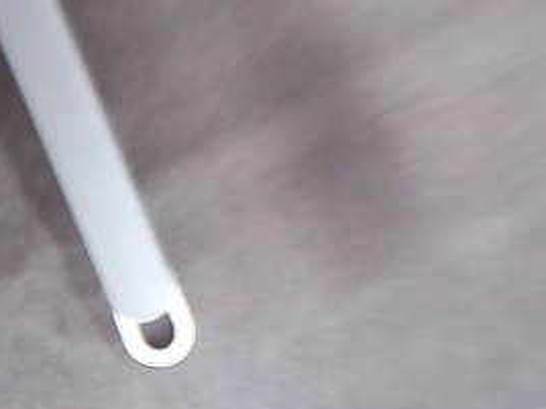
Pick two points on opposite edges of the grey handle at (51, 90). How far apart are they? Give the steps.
True span ≈ 2.0 cm
Opposite edges: (24, 102), (88, 75)
Apparent span = √((88 − 24)² + (102 − 75)²) = 69 px
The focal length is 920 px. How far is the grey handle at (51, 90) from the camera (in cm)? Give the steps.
Depth = focal length × true span / apparent span = 920 × 2.0 / 69 = 26.7 cm
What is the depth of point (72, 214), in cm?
27.2
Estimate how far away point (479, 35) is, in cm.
30.5
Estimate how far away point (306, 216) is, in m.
0.28
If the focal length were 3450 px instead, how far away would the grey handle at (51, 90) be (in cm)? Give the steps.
Depth = focal length × true span / apparent span = 3450 × 2.0 / 69 = 100.0 cm
